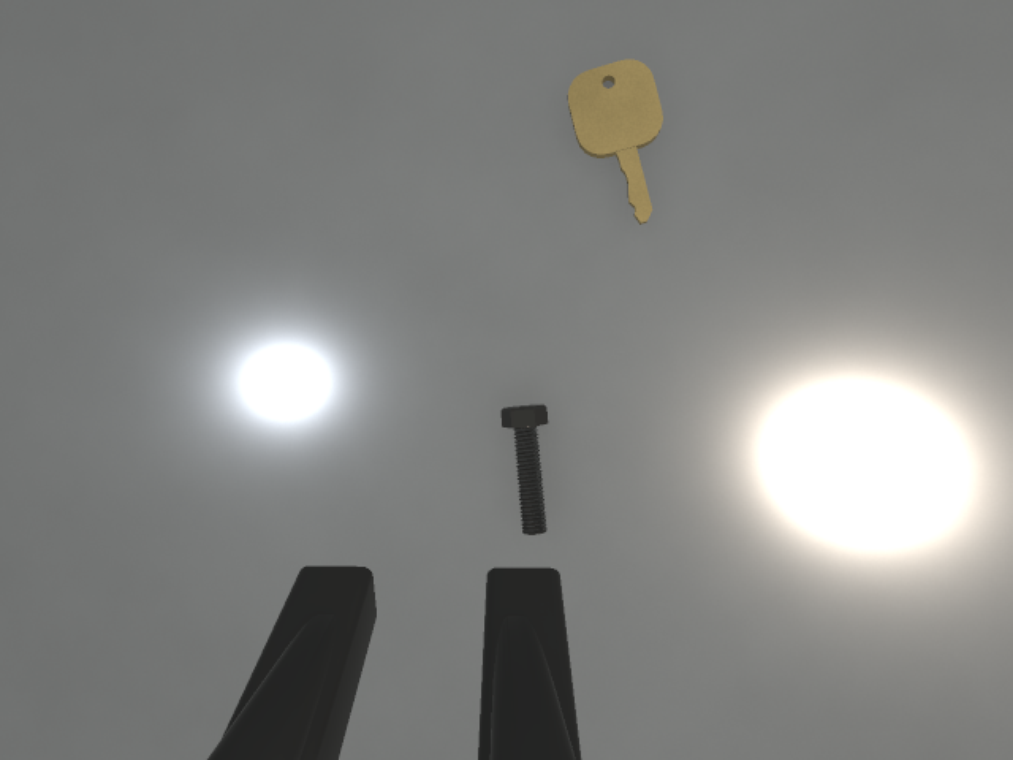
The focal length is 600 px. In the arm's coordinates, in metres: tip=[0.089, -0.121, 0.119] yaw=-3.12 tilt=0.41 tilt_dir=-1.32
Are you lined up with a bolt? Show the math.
Bolt: at (529, 463)
Where the gripper would land: (508, 468)
Error right in the picture ≈ 0.007 m
Error up in the picture ≈ 0.004 m
Picture right, in the arm's axes = (cos(yaw), sin(yaw)) = (cos(-3.12), sin(-3.12)) = (-1.000, -0.022)
Picture up, in the arm's axes = (-sin(yaw), cos(yaw)) = (0.022, -1.000)
Move = error right × picture right + error up × picture up = 0.007 × (-1.000, -0.022) + 0.004 × (0.022, -1.000) = (-0.007, -0.004) m
Target = tip + move = (0.089, -0.121) + (-0.007, -0.004) = (0.082, -0.125) m
Length of the move = √((-0.007)² + (-0.004)²) = 0.008 m
Lined up (within 0.02 m)? 0.008 < 0.02, so yes
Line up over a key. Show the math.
Key: at (618, 121)
Where the gripper would land: (508, 468)
Error right in the picture ≈ 0.033 m
Error up in the picture ≈ 0.109 m
Picture right, in the arm's axes = (cos(yaw), sin(yaw)) = (cos(-3.12), sin(-3.12)) = (-1.000, -0.022)
Picture up, in the arm's axes = (-sin(yaw), cos(yaw)) = (0.022, -1.000)
Move = error right × picture right + error up × picture up = 0.033 × (-1.000, -0.022) + 0.109 × (0.022, -1.000) = (-0.031, -0.110) m
Target = tip + move = (0.089, -0.121) + (-0.031, -0.110) = (0.058, -0.231) m
Length of the move = √((-0.031)² + (-0.110)²) = 0.114 m
Lined up before the move (within 0.02 m)? 0.114 ≥ 0.02, so no
